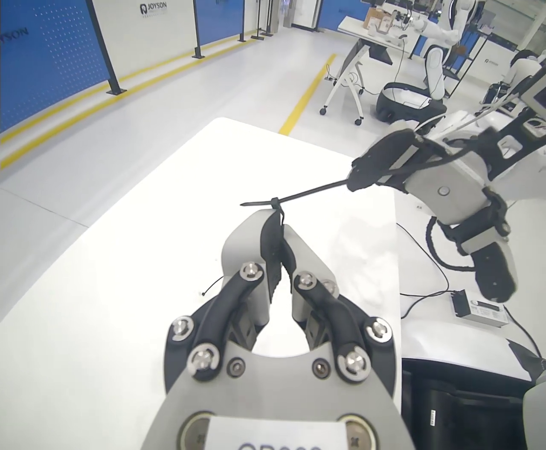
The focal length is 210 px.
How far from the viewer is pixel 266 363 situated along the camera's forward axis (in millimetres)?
61

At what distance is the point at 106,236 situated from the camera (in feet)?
1.170

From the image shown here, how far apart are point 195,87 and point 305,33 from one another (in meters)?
3.628

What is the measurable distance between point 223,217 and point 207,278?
0.134 metres

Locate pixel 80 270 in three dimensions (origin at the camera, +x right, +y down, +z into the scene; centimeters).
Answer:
(-32.1, 7.4, 31.6)

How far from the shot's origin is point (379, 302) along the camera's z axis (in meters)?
0.366

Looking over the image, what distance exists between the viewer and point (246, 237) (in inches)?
4.15

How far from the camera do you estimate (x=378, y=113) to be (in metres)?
2.163

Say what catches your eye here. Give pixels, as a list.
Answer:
- thin black zip tie (298, 195)

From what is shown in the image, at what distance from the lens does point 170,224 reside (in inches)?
15.56

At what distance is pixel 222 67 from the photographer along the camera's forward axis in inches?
99.33

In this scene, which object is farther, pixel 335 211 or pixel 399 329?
pixel 335 211

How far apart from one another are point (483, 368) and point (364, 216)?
1.988 feet

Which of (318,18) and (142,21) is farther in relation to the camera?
(318,18)

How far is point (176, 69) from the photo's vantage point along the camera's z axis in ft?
7.414

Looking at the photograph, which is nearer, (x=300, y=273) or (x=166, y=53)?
(x=300, y=273)

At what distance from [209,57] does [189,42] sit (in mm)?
312

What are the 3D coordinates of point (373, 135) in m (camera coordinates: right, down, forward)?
(0.955, -0.884, 1.983)
